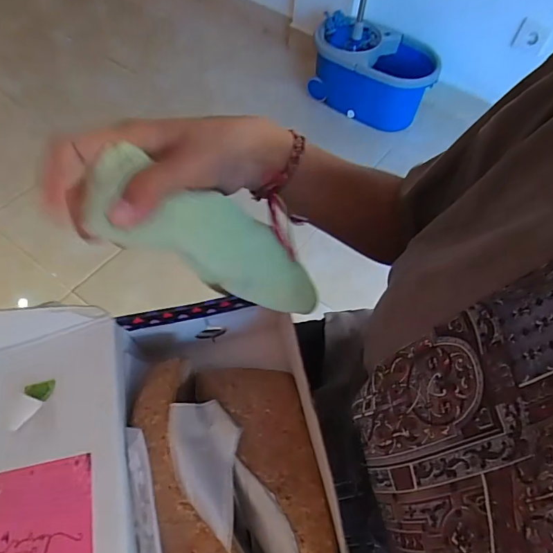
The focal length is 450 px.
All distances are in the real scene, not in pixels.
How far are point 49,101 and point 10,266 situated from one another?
79.0cm

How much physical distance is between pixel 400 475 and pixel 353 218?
0.228 metres

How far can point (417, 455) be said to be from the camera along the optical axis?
24.6 centimetres

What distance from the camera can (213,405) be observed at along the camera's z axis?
1.160 feet

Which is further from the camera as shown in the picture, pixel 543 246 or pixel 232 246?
pixel 232 246

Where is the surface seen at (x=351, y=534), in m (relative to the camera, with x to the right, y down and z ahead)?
(0.060, 0.207, 0.356)

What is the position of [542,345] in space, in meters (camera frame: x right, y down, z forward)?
(0.119, 0.031, 0.200)

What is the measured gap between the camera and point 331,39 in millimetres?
1618

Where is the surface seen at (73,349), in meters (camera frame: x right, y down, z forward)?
(-0.156, 0.056, 0.344)

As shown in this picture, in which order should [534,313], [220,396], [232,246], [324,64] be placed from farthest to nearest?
[324,64] → [220,396] → [232,246] → [534,313]

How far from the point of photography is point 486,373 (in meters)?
0.221

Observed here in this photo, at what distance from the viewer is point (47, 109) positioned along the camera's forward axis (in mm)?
1703

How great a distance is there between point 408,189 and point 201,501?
0.293 metres

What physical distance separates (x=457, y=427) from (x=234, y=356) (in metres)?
0.251

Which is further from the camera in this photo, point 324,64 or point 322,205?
point 324,64

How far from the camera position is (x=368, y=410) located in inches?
11.07

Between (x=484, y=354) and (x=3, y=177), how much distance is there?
1697 mm

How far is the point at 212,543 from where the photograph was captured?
30.8cm

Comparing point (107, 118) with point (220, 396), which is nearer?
point (220, 396)

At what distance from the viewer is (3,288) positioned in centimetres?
123.4

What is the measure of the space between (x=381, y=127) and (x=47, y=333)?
5.389ft

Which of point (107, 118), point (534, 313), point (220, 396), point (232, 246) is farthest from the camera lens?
point (107, 118)

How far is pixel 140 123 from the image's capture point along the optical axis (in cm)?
27.8
